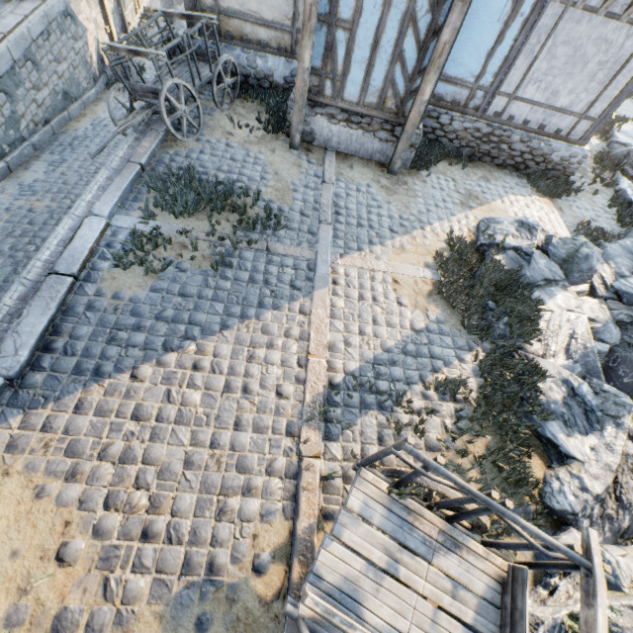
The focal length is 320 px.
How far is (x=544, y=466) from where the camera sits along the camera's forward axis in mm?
4680

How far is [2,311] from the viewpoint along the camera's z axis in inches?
176

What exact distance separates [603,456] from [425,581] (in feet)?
11.6

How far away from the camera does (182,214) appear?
604 cm

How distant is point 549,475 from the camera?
455cm

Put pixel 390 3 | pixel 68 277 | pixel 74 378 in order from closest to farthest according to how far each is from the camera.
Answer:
pixel 74 378
pixel 68 277
pixel 390 3

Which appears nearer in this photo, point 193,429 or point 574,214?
point 193,429

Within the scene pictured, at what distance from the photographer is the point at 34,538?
3.29 meters

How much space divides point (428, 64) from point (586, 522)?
26.8 ft

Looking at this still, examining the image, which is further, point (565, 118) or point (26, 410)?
point (565, 118)

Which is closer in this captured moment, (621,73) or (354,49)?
(354,49)

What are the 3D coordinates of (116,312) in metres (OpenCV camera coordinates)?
(-3.05, -0.07, 4.82)

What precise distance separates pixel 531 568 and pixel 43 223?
10.5m

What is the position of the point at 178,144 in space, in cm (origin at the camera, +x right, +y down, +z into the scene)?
(-321, -399, 736)

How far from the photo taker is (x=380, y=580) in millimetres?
2910

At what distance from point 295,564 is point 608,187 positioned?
13.4 metres

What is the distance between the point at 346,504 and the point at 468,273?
4.96 metres

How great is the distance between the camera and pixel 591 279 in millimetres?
6988

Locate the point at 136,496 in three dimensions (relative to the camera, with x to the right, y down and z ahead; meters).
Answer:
(-2.06, 2.06, 3.64)

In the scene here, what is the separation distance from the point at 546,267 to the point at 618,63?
5.38 m

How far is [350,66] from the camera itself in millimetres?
6938

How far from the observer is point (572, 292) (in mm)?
6695

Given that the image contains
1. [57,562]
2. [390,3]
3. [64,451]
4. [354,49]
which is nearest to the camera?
[57,562]
